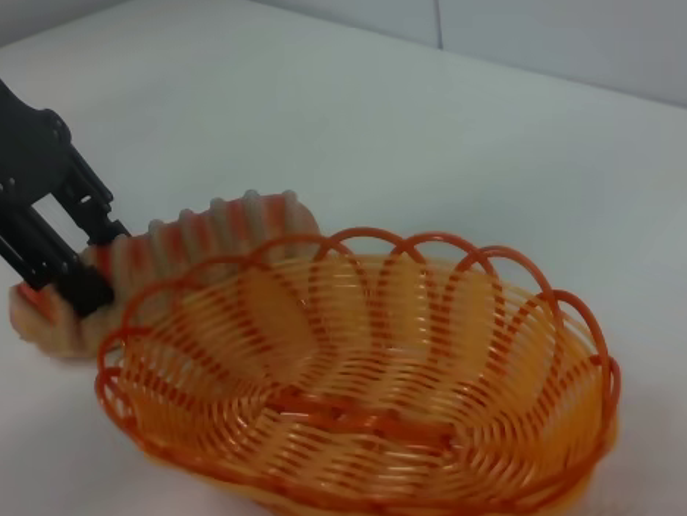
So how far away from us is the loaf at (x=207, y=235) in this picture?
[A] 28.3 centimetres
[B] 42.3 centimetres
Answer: B
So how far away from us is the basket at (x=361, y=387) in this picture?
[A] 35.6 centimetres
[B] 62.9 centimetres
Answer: A
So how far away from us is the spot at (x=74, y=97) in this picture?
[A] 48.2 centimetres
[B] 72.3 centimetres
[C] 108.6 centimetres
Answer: B
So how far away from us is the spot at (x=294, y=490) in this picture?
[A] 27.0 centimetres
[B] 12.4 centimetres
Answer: A
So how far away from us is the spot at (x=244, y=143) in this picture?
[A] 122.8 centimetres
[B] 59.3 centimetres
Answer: B
